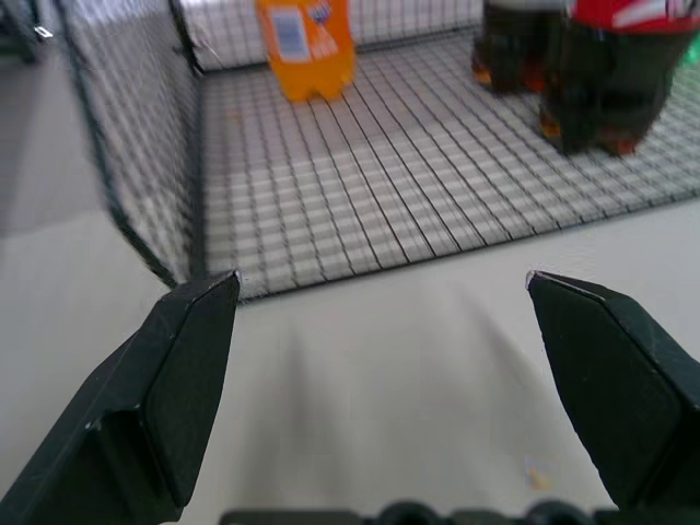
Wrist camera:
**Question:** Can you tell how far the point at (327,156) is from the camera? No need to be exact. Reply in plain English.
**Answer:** Close to 26 centimeters.

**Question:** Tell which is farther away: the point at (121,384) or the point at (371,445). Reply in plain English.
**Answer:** I'd go with the point at (371,445).

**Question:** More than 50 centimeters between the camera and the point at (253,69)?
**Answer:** No

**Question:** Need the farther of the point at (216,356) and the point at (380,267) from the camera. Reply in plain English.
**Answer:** I think the point at (380,267).

